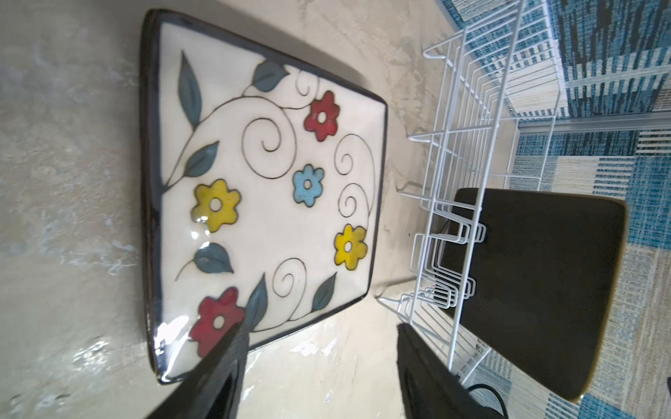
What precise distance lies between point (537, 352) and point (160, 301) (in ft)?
1.25

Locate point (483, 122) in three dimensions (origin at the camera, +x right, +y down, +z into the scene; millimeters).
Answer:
(365, -170, 530)

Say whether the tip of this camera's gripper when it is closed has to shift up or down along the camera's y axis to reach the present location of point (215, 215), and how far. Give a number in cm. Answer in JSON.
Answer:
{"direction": "up", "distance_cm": 4.2}

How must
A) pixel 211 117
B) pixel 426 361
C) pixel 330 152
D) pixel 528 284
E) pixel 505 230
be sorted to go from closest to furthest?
pixel 426 361, pixel 211 117, pixel 330 152, pixel 528 284, pixel 505 230

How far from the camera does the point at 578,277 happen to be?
24.5 cm

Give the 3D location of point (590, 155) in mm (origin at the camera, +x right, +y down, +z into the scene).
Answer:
(783, -129, 683)

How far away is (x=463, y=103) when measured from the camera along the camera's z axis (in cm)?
45.2

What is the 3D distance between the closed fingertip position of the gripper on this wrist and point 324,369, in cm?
25.2

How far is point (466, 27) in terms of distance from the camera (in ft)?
1.25

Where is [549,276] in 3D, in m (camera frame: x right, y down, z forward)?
(0.262, 0.079, 0.270)

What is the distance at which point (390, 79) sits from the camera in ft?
0.98

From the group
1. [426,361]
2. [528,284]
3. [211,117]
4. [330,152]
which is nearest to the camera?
[426,361]

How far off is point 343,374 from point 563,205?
334mm

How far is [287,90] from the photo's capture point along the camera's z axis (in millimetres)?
183

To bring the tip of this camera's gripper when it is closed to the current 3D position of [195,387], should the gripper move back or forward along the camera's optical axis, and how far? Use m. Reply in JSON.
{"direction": "back", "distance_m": 0.036}

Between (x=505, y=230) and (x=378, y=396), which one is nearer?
(x=505, y=230)

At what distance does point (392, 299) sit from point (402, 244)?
0.08 m

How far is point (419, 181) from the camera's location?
1.250 ft

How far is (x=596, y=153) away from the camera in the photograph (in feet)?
2.21

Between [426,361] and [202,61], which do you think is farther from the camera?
[202,61]

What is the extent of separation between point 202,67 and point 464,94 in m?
0.46

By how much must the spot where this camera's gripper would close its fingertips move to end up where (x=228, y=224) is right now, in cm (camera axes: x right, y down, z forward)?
(-6.8, -3.6, 7.8)

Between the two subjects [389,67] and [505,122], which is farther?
[505,122]

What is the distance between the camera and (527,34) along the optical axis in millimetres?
429

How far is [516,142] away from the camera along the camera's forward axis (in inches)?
29.30

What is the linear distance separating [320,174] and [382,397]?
1.341 feet
